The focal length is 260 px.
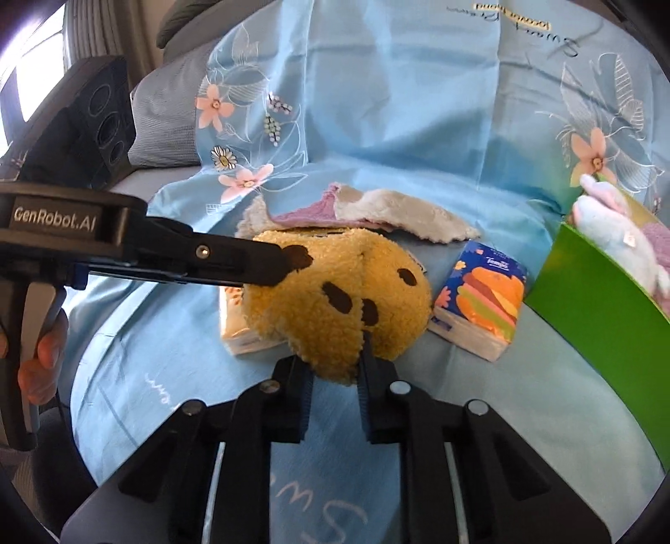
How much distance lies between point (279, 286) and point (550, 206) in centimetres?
32.1

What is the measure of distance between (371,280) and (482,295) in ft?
0.234

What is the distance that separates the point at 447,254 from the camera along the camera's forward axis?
0.198 metres

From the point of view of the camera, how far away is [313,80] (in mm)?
296

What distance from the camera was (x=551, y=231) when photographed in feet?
0.608

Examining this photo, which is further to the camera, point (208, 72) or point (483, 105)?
point (208, 72)

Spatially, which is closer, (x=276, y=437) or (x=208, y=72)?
(x=276, y=437)

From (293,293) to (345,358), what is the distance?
0.034 meters

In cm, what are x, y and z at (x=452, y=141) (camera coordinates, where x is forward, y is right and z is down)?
(25.3, 13.7, -15.6)

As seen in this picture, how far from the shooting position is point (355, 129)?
31.5 centimetres

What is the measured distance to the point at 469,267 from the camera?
151 mm

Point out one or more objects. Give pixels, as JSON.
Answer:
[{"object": "green box", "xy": [607, 313]}]

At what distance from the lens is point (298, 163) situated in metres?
0.389

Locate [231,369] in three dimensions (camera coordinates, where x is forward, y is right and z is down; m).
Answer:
(0.152, -0.069, 0.063)

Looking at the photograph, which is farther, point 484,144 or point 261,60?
point 261,60

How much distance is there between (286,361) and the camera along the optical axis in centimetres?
9.8

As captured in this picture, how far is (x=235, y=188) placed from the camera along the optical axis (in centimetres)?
38.9

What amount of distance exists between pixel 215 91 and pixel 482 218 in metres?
0.481
